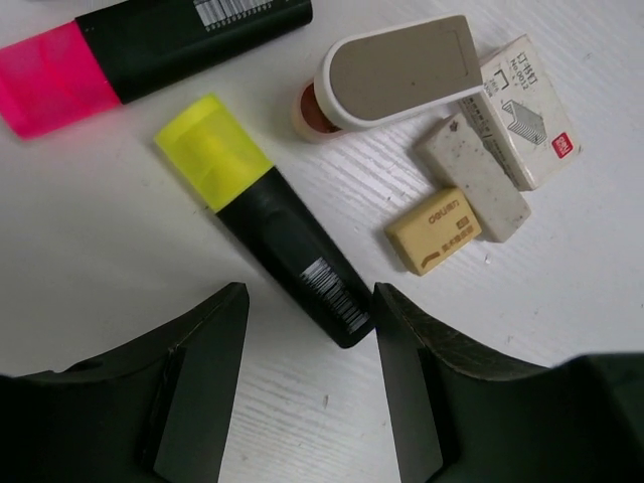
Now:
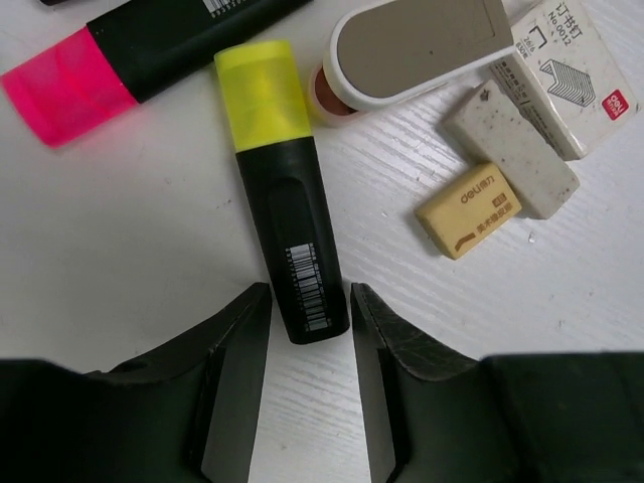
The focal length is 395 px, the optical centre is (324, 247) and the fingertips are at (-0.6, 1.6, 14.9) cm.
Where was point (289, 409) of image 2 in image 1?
[252, 418]
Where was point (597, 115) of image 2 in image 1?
[547, 152]
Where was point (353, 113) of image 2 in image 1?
[335, 131]
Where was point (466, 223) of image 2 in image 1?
[432, 243]
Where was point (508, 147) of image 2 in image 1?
[472, 175]
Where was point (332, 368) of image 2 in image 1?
[298, 378]
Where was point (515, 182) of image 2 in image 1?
[477, 207]
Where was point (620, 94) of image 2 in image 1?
[566, 136]
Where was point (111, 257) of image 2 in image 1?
[78, 257]
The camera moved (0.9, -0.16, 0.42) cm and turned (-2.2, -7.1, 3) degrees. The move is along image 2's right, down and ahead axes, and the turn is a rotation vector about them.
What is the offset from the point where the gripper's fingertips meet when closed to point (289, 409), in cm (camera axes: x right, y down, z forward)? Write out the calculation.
Match in image 1: (252, 418)
Lens distortion: small
Without the rotation = (252, 418) rotated by (2.2, 7.1, -3) degrees = (311, 400)
Parallax in x = 311 - 289 = 22 px
Pixels from centre = 311 - 324 = -13 px
Depth = (focal length · move right - pixels from centre · move ahead) / parallax = (395 · 0.9 - (-13) · 0.42) / 22 = (355.5 - (-5.46)) / 22 = 360.96 / 22 = 16.4 cm
Right of the camera = (x - centre x) · depth / focal length = (289 - 324) · 16.4 / 395 = -1.5 cm
Down from the camera = (y - centre y) · depth / focal length = (409 - 247) · 16.4 / 395 = 6.7 cm
Offset = (right, down, depth) - fingertips = (-1.5, 6.7, 16.4) - (-0.6, 1.6, 14.9) = (-0.9, 5.1, 1.5) cm
Between the fingers? no
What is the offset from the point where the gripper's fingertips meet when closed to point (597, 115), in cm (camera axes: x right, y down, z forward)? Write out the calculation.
Match in image 1: (547, 152)
Lens distortion: small
Without the rotation = (547, 152) rotated by (2.2, 7.1, -3) degrees = (613, 113)
Parallax in x = 613 - 597 = 16 px
Pixels from centre = 613 - 324 = 289 px
Depth = (focal length · move right - pixels from centre · move ahead) / parallax = (395 · 0.9 - 289 · 0.42) / 16 = (355.5 - 121.38) / 16 = 234.12 / 16 = 14.6 cm
Right of the camera ≈ 10.2 cm
Down from the camera ≈ -5.0 cm
Offset = (right, down, depth) - fingertips = (10.2, -5.0, 14.6) - (-0.6, 1.6, 14.9) = (10.8, -6.6, -0.3) cm
Between the fingers? no
